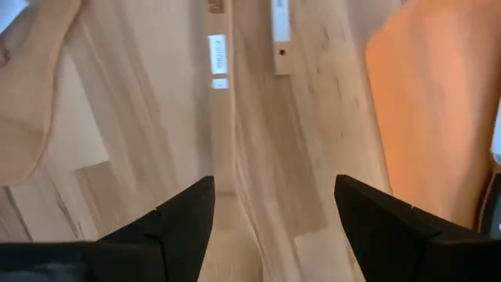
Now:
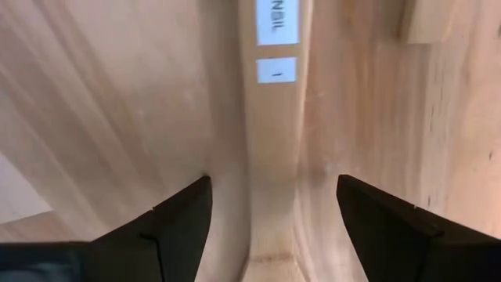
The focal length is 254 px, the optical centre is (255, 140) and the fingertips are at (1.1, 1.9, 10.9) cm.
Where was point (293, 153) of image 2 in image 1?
[232, 130]
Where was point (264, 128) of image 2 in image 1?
[218, 112]
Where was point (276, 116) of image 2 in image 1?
[223, 106]
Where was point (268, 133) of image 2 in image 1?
[220, 115]
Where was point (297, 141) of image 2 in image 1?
[232, 119]
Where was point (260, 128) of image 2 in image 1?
[216, 112]
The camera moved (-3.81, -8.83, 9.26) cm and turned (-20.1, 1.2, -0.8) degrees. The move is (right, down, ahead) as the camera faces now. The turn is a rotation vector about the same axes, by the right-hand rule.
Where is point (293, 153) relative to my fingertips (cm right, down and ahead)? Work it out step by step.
Same point in image 1: (232, 130)
Lens distortion: small
Without the rotation = (232, 130) rotated by (20.1, -1.2, 0.8) degrees = (225, 35)
Shift in y = 35 - 153 = -118 px
Pixels from centre = 35 - 140 = -105 px
Depth = (focal length * move down - pixels from centre * move ahead) / shift = (254 * (-8.83) - (-105) * 9.26) / (-118) = (-2242.82 - (-972.3)) / (-118) = -1270.52 / (-118) = 10.8 cm
Right of the camera = (x - centre x) * depth / focal length = (293 - 255) * 10.8 / 254 = 1.6 cm
Down from the camera = (y - centre y) * depth / focal length = (153 - 140) * 10.8 / 254 = 0.6 cm
From the fingertips = (right, down, depth) - fingertips = (1.6, 0.6, 10.8) - (1.1, 1.9, 10.9) = (0.5, -1.3, -0.1) cm
Between the fingers? maybe
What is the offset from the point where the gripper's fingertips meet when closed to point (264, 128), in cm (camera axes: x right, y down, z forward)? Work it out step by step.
Same point in image 1: (218, 112)
Lens distortion: small
Without the rotation = (218, 112) rotated by (20.1, -1.2, 0.8) degrees = (209, 13)
Shift in y = 13 - 128 = -115 px
Pixels from centre = 13 - 140 = -127 px
Depth = (focal length * move down - pixels from centre * move ahead) / shift = (254 * (-8.83) - (-127) * 9.26) / (-115) = (-2242.82 - (-1176.02)) / (-115) = -1066.8 / (-115) = 9.3 cm
Right of the camera = (x - centre x) * depth / focal length = (264 - 255) * 9.3 / 254 = 0.3 cm
Down from the camera = (y - centre y) * depth / focal length = (128 - 140) * 9.3 / 254 = -0.4 cm
From the fingertips = (right, down, depth) - fingertips = (0.3, -0.4, 9.3) - (1.1, 1.9, 10.9) = (-0.8, -2.3, -1.6) cm
Between the fingers? no
